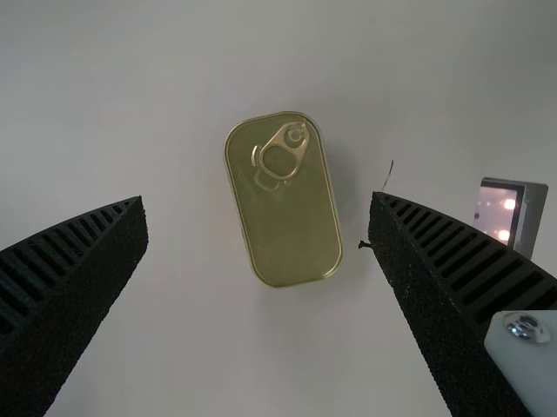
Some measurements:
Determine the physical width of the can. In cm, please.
5.5 centimeters
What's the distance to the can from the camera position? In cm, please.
20.1 centimeters
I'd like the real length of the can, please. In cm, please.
10.1 centimeters
